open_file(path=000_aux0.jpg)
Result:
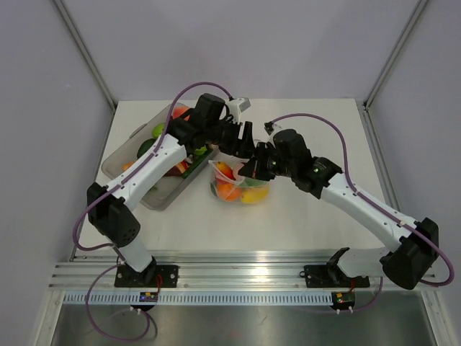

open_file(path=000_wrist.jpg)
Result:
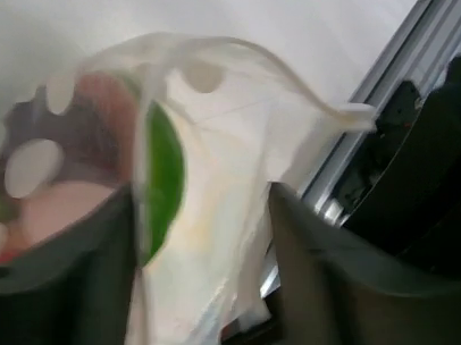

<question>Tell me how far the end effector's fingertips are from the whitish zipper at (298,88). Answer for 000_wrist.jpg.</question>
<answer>It measures 0.345 m.</answer>
